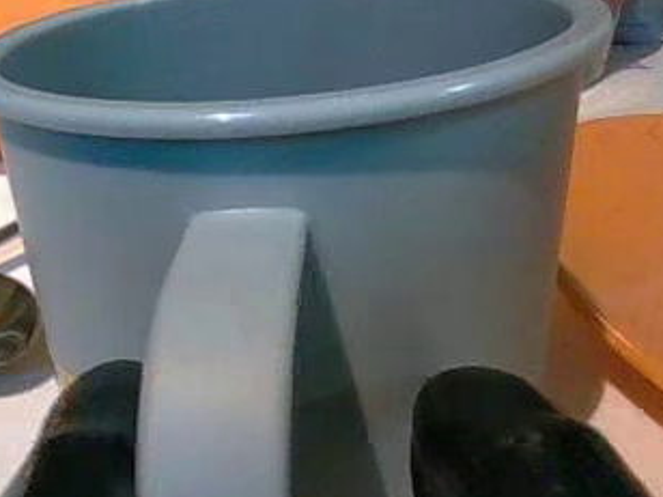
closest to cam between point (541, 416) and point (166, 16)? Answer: Going with point (541, 416).
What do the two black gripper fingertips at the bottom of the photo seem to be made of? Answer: Rubber or plastic
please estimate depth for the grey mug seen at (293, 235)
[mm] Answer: Estimated at 94 millimeters.
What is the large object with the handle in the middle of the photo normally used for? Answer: Holding drinks
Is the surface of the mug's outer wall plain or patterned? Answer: Plain, with no pattern
